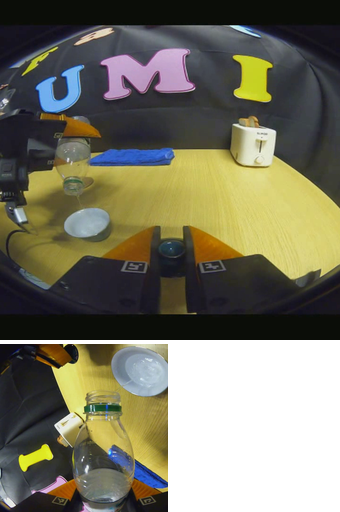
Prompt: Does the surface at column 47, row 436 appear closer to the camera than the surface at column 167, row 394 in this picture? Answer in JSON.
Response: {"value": false}

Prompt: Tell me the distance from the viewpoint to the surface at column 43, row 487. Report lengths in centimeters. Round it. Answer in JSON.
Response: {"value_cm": 39}

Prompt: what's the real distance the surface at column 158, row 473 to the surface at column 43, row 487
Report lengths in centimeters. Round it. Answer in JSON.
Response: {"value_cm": 58}

